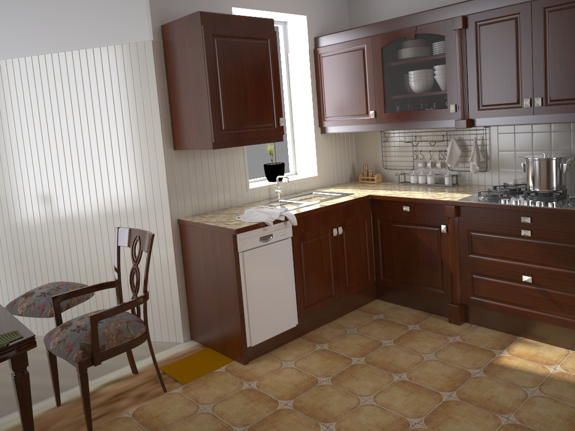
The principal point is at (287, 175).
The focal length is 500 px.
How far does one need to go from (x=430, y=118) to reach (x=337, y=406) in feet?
6.21

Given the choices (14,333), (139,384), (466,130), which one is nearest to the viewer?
(14,333)

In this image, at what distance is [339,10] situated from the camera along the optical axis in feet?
13.8

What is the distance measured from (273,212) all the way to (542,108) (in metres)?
1.65

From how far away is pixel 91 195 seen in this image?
3.30 metres

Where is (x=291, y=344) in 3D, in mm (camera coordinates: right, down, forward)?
(23, 1053, 3101)

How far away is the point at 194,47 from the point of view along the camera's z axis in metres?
2.85

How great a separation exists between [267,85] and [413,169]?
1.53m

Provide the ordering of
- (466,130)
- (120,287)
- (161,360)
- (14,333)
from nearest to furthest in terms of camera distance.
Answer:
(14,333) < (120,287) < (161,360) < (466,130)

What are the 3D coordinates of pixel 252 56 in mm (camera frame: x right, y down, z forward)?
(-209, -721, 3008)

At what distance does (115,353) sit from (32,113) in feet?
6.53

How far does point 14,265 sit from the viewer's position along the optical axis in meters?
3.54

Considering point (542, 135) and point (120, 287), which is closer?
point (120, 287)

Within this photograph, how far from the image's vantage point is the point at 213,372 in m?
2.82

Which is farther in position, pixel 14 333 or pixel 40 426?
pixel 40 426

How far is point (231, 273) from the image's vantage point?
284 cm

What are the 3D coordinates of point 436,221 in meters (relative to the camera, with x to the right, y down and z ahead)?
(0.98, 0.30, 3.25)

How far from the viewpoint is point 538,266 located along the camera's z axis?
111 inches

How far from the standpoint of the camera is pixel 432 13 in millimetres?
3219

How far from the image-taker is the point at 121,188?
324cm

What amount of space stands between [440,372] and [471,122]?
1.51 meters

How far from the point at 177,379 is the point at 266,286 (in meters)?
0.71

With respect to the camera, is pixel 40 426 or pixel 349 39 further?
pixel 349 39
